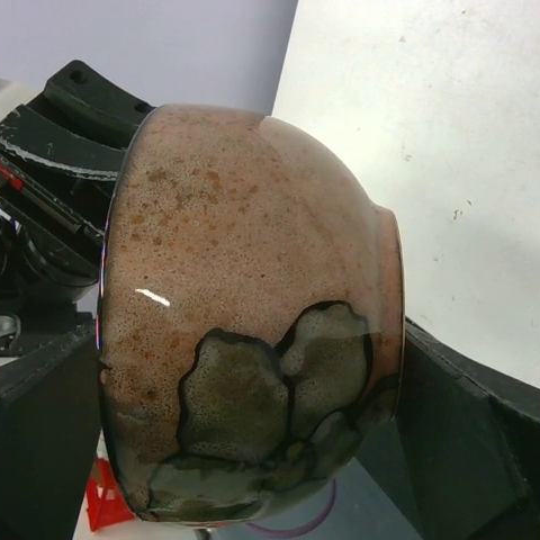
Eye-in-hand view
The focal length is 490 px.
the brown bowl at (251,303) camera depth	11 cm
